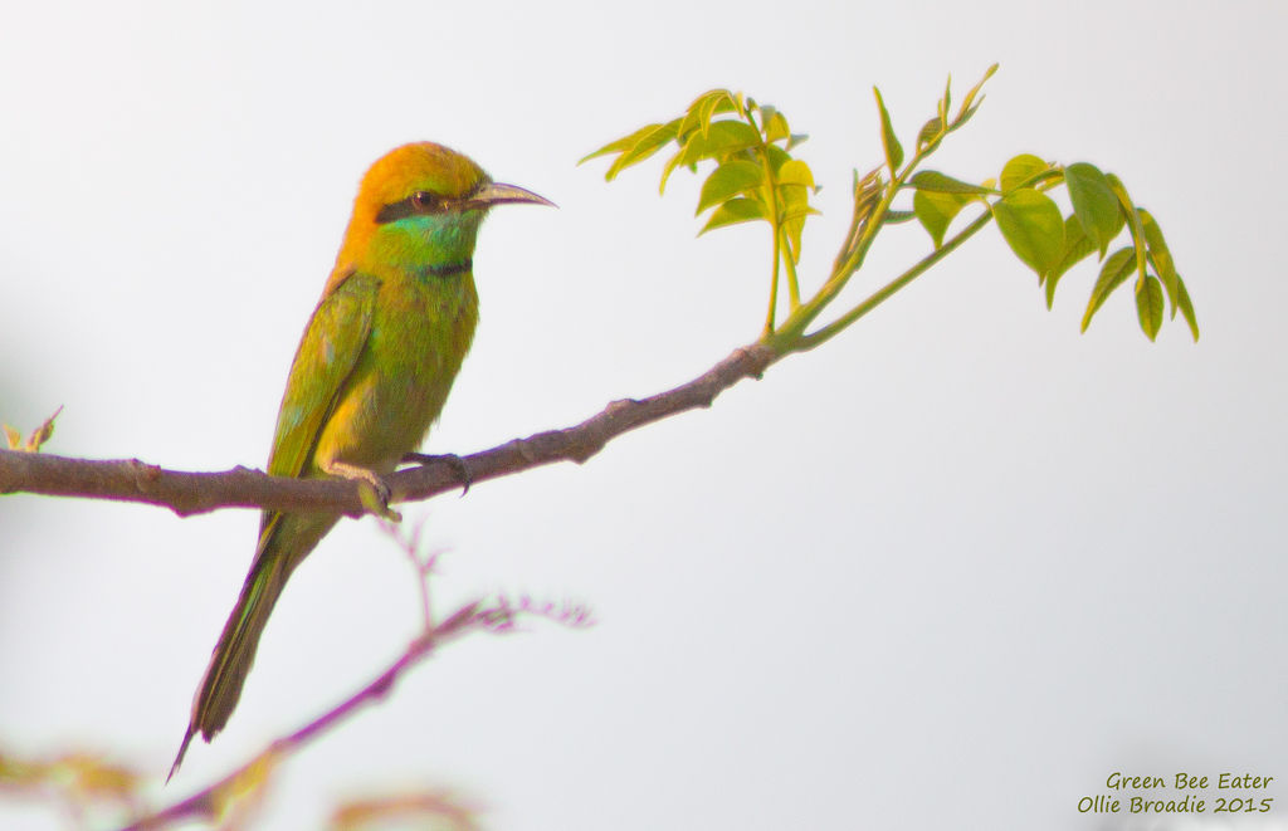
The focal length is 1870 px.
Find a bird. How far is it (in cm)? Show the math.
Location: (362, 374)
Edges: (166, 780), (460, 157)
Apparent size = √((460 − 166)² + (780 − 157)²) = 689 px
True size ≈ 18.5 cm
Distance from the camera = focal length × true size ÷ apparent size = 1870 × 18.5 ÷ 689 = 50.2 cm
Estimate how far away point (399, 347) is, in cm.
50.0
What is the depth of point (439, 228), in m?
0.515
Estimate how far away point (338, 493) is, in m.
0.355
